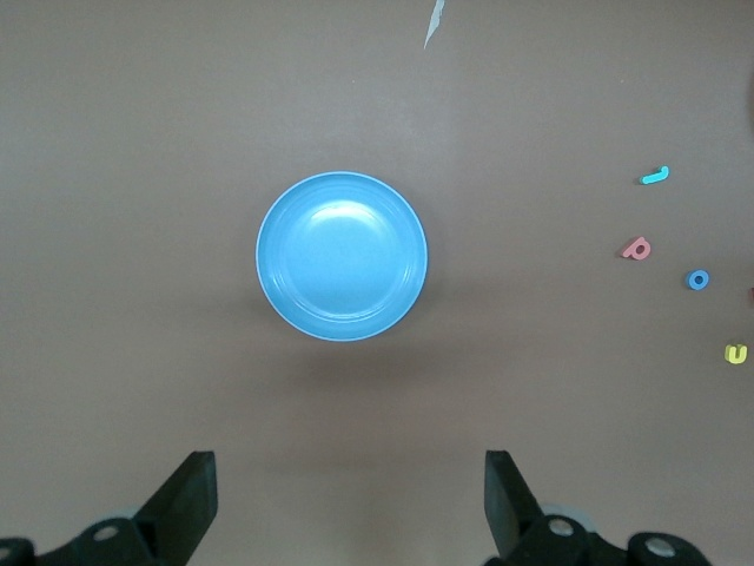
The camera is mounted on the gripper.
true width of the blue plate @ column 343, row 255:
197 millimetres
